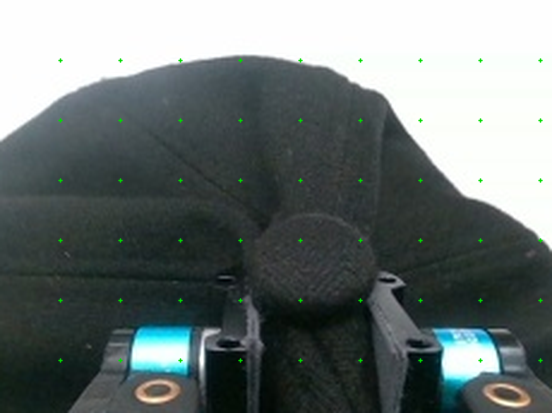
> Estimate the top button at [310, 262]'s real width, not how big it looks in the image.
about 2.3 cm
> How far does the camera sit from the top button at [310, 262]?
about 9.8 cm
